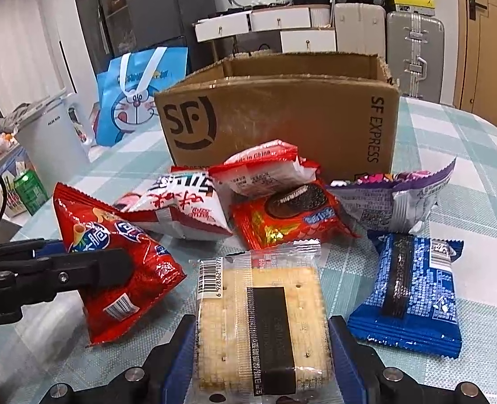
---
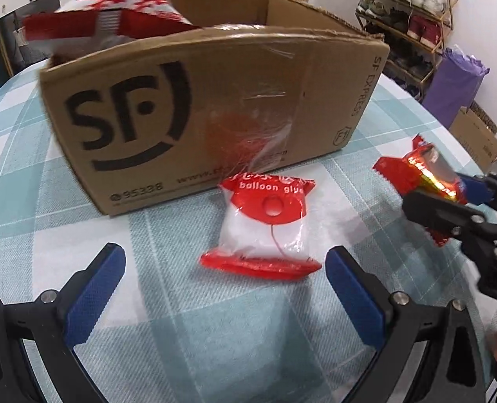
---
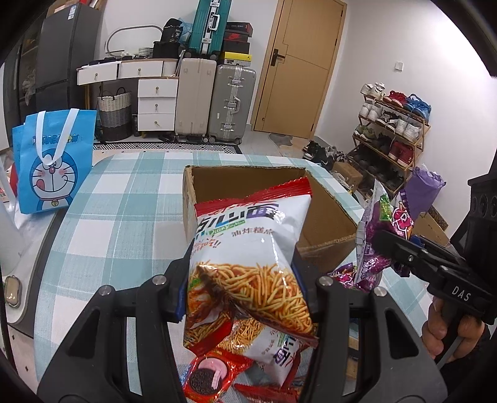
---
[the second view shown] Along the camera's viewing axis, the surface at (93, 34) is 8.0 cm out.
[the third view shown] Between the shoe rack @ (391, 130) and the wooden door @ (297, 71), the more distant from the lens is the wooden door.
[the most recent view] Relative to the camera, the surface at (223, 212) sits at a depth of 10.6 cm.
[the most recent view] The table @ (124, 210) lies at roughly 35.9 cm from the camera.
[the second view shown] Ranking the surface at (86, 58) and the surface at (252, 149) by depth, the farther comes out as the surface at (252, 149).
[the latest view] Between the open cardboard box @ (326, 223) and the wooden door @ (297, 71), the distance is 256.8 cm.
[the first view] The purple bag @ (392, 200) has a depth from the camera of 14.4 cm.
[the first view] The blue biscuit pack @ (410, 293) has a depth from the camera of 12.6 cm.
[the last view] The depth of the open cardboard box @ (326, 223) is 32.3 cm.
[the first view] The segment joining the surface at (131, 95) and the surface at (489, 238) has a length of 76.7 cm.
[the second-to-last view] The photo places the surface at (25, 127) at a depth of 21.3 cm.
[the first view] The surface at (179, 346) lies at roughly 8.4 cm from the camera.
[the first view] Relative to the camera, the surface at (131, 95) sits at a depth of 64.1 cm.
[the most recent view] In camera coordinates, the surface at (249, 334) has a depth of 18.4 cm.
